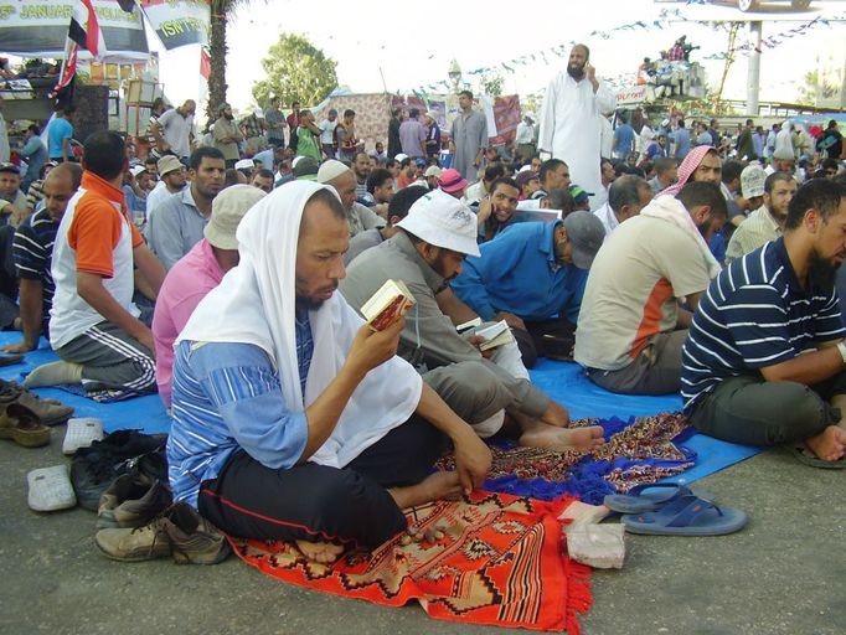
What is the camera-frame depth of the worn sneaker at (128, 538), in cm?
262.9
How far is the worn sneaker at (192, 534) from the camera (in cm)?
259.2
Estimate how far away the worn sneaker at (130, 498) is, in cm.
276.6
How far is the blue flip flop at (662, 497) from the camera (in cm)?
292.8
